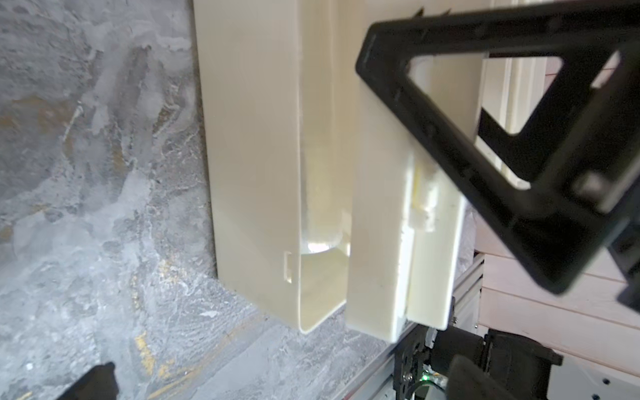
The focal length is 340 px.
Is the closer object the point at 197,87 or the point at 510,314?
the point at 197,87

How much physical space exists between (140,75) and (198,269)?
0.319ft

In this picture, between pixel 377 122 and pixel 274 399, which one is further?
pixel 274 399

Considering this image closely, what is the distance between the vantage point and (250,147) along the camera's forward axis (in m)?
0.152

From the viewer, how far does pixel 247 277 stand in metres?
0.173

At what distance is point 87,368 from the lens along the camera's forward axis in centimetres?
14.0

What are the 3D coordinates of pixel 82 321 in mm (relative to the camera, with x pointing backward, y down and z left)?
(-137, 49, 103)

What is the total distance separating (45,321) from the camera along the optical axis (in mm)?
125

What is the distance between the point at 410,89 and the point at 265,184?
77 millimetres

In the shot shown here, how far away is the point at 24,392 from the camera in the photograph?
4.81 inches

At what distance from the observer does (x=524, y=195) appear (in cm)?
8.6

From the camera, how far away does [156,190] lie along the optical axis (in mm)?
155

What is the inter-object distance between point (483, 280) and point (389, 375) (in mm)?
435

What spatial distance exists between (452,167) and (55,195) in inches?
5.57

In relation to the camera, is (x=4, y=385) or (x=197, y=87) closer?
(x=4, y=385)

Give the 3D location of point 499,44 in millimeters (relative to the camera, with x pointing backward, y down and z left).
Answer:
(-87, -36, -43)

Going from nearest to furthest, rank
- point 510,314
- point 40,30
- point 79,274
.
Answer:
point 40,30
point 79,274
point 510,314

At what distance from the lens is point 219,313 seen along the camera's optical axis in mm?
197

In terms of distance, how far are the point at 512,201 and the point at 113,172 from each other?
14.6 cm

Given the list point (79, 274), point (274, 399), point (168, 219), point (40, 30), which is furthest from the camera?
point (274, 399)

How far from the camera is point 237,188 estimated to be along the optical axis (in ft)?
0.534

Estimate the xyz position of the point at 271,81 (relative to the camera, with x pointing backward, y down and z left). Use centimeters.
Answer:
(-13.7, -4.6, 2.1)

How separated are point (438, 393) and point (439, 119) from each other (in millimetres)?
524
